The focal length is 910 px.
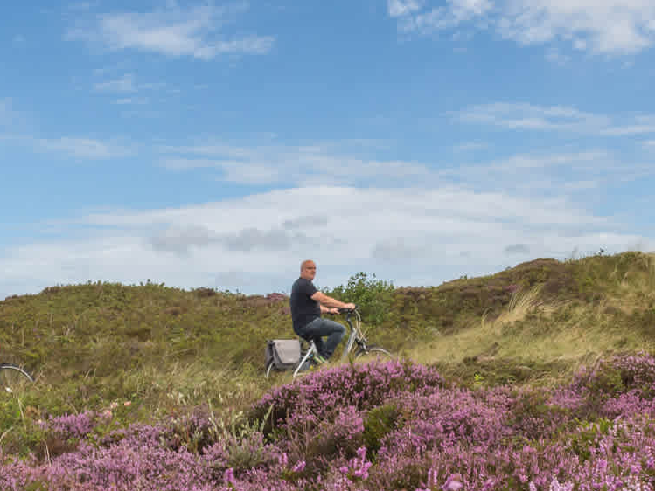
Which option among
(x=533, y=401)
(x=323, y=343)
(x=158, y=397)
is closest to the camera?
(x=533, y=401)

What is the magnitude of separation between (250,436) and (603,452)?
349 centimetres

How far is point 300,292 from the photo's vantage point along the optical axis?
15607 mm

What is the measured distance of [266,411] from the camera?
29.3ft

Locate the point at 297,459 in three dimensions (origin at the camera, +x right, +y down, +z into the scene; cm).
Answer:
(-24, 169, 706)

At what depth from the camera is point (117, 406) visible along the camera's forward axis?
12.0 metres

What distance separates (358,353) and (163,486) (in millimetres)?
11585

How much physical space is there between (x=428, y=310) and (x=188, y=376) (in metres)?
13.2

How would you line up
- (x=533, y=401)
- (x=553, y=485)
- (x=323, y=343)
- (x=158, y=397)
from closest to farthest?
(x=553, y=485), (x=533, y=401), (x=158, y=397), (x=323, y=343)

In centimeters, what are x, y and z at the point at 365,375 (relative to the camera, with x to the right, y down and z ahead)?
(38, 133, 916)

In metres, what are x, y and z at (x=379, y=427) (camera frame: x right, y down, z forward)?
(0.42, 1.47, 7.24)

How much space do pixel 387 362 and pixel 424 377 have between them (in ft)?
1.76

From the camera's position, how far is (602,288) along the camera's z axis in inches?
913

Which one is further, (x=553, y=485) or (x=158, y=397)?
(x=158, y=397)

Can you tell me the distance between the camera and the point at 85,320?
96.4ft

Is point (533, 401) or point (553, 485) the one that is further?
point (533, 401)

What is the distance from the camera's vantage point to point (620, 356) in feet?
31.2

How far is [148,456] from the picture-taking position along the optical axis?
7771 millimetres

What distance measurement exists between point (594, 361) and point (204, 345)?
550 inches

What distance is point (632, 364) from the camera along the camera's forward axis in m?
8.72

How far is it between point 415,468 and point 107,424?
5.58 meters

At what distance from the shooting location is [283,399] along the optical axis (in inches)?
352
